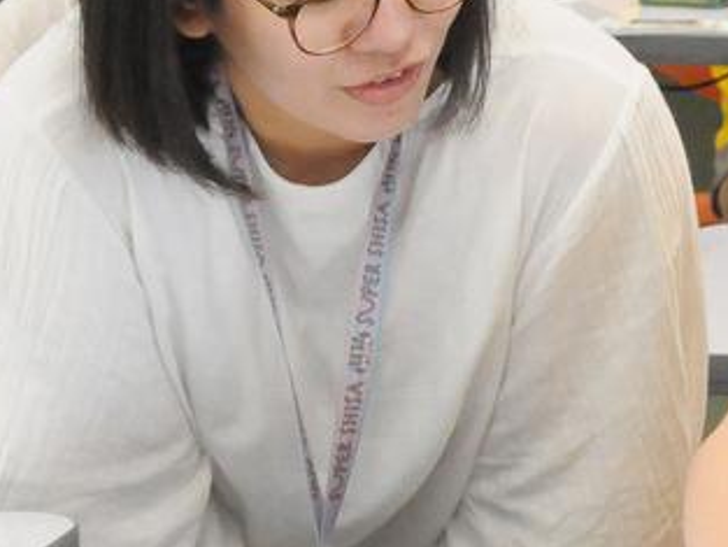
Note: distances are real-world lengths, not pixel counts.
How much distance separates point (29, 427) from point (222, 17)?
302mm

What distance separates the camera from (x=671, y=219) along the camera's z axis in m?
2.09

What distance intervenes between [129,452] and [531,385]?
0.96 feet

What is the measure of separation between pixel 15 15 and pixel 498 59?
3.22 feet

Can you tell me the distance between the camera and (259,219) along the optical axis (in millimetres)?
2002

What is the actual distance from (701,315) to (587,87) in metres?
0.20

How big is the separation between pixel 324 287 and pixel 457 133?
141 millimetres

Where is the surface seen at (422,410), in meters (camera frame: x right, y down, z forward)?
(0.04, 0.10, 2.05)

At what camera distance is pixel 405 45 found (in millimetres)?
1913

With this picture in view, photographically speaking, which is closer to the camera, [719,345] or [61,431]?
[61,431]

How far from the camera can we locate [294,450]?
2055 mm

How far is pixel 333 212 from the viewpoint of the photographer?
2007mm

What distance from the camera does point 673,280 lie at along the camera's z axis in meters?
2.08

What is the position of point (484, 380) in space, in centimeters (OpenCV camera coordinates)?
(9, 8, 206)

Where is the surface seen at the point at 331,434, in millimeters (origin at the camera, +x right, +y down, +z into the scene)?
(-23, 113, 2055)

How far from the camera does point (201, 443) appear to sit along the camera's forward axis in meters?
2.05

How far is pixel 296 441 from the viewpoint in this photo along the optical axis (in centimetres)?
205

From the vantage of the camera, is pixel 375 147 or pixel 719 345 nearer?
pixel 375 147

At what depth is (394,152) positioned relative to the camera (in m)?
2.02

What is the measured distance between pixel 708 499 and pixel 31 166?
533 mm
